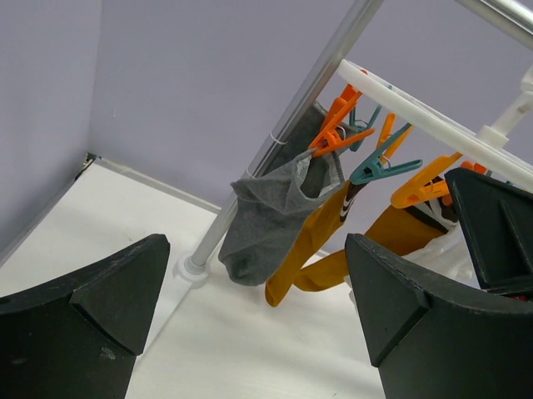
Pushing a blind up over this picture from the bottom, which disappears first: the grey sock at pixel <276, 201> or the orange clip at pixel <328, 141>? the grey sock
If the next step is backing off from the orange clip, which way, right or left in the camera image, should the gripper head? left
